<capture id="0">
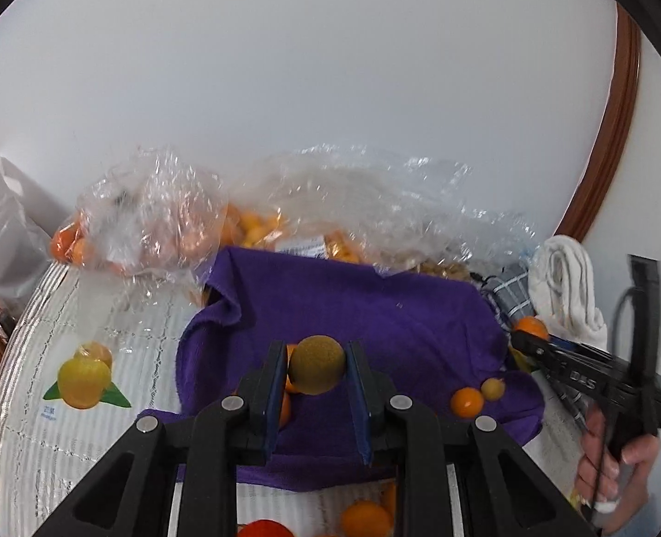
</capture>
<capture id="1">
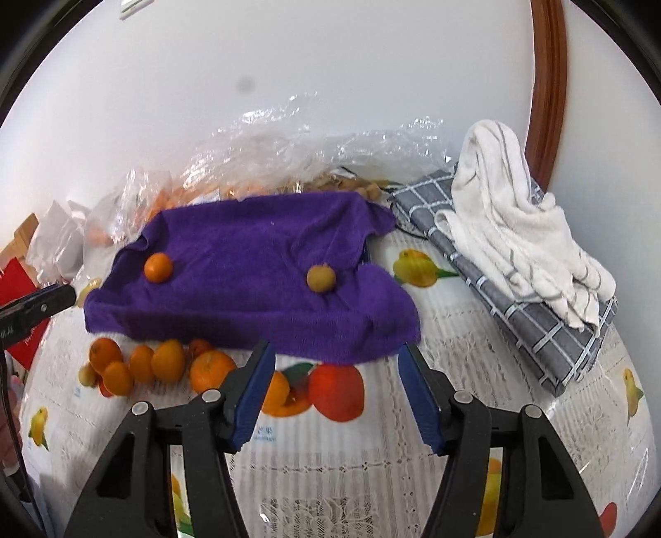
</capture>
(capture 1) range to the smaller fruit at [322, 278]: 232mm
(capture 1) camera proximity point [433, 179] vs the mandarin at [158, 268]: The mandarin at [158, 268]
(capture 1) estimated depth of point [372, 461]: 142mm
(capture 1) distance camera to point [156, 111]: 313mm
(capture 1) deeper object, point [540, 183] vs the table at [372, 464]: Point [540, 183]
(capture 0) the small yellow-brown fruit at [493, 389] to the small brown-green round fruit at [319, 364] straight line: 237mm
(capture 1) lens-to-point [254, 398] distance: 81mm
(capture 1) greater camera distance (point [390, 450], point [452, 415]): Point [390, 450]
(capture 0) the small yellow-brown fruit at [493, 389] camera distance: 241mm
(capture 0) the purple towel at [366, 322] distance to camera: 297mm
